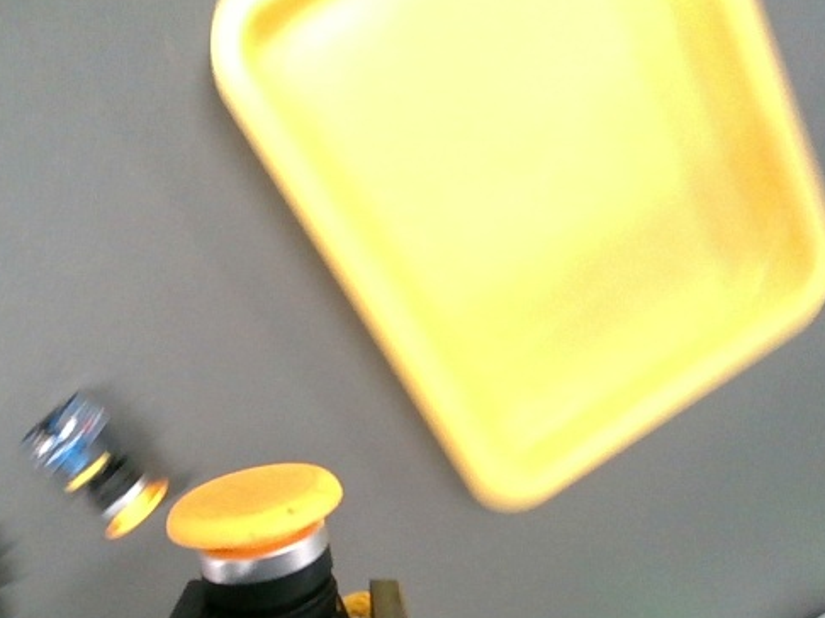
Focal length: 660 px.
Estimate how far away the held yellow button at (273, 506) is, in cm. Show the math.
True span ~ 4.0 cm
Opposite edges: (170, 537), (342, 486)
Span in pixels = sqrt((342 - 170)**2 + (537 - 486)**2) = 179 px
Distance = focal length * true span / span in pixels = 660 * 4.0 / 179 = 14.7 cm
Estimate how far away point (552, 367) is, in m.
0.423
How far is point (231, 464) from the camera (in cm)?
41.0
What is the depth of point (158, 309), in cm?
37.7
